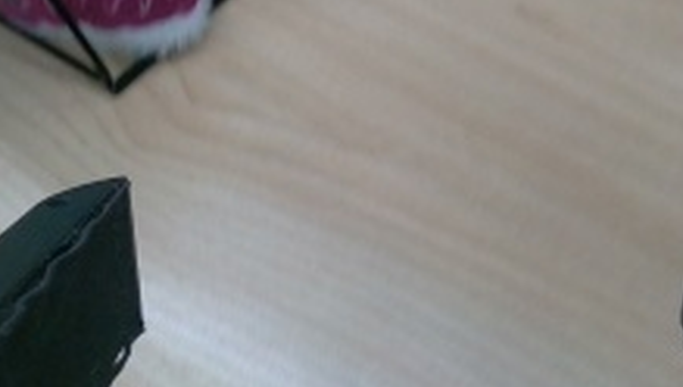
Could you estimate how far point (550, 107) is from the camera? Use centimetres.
I'd say 23.2 cm.
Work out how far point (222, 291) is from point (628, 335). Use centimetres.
Approximately 11.5 cm.
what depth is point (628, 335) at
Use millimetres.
The camera is 189 mm from point (628, 335).
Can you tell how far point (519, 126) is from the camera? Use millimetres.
228 mm.
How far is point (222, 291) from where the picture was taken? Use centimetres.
Looks like 19.8 cm.
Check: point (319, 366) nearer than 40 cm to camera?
Yes
